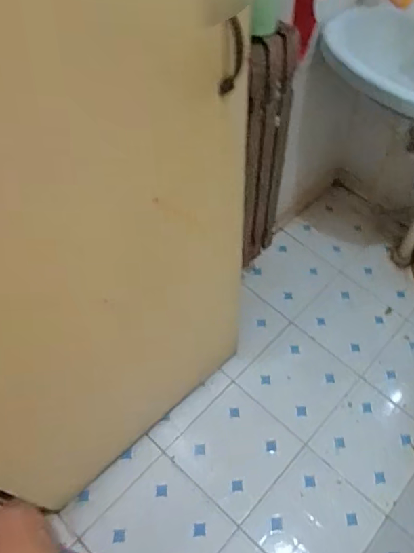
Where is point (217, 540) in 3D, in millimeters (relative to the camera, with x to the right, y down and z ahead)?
(34, 720, 1231)

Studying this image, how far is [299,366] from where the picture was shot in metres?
1.50

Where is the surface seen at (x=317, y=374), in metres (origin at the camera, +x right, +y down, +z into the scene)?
(0.368, 0.326, 1.470)

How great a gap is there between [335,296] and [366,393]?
0.37 m

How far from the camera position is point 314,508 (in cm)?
126.6

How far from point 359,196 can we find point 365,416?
2.661 ft

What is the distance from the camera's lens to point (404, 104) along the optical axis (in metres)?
1.05

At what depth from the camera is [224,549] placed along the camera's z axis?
121.6 cm

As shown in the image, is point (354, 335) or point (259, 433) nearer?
point (259, 433)

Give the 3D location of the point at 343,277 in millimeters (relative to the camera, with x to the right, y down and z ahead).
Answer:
(519, 8, 1683)

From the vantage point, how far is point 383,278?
1.68 meters

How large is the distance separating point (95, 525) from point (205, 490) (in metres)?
0.30

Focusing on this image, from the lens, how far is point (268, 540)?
48.53 inches

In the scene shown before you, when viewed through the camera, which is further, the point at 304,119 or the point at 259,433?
the point at 304,119

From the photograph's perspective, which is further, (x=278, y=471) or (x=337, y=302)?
(x=337, y=302)

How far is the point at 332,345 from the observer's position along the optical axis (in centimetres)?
152.6

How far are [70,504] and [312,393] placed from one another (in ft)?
2.48

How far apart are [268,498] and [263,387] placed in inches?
12.98

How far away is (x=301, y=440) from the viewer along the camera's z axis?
4.478 ft

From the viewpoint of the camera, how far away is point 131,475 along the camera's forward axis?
4.333 feet

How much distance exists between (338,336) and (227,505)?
2.124 feet

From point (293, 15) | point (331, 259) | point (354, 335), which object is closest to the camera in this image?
point (293, 15)

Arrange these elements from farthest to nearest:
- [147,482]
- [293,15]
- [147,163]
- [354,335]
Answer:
[354,335] > [147,482] > [293,15] > [147,163]
